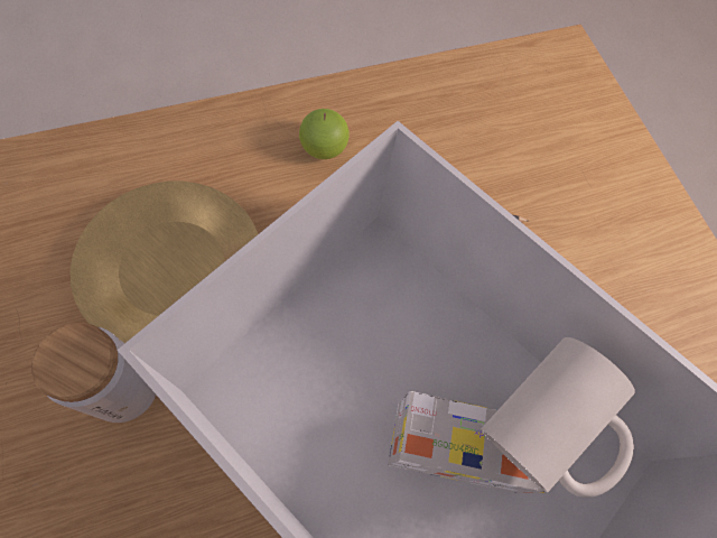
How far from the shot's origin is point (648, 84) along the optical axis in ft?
5.907

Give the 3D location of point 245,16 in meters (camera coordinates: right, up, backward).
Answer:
(-0.377, 0.846, -1.779)

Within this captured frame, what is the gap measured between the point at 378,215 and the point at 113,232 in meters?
0.297

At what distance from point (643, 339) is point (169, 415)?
437mm

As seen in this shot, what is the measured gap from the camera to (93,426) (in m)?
0.519

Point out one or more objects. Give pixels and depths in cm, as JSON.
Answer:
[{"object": "mug", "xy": [564, 417], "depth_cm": 40.3}, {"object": "box", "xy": [452, 444], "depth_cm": 46.3}, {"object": "jar", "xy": [90, 373], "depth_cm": 41.4}, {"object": "plate", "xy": [152, 252], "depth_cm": 58.9}]

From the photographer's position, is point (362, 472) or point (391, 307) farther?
point (391, 307)

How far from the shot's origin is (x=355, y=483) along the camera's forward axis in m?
0.514

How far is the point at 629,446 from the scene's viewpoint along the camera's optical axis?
1.397ft

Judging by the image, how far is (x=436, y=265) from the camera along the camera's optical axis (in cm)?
60.2

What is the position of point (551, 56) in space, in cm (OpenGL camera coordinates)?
(27.5, 30.2, -75.6)

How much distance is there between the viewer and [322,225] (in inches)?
19.89

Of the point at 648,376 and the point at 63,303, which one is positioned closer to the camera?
the point at 648,376

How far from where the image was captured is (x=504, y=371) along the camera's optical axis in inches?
22.40

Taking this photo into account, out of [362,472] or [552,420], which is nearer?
[552,420]

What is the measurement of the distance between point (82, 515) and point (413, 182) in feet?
1.438

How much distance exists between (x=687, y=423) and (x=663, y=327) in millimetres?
176

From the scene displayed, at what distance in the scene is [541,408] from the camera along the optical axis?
410 mm
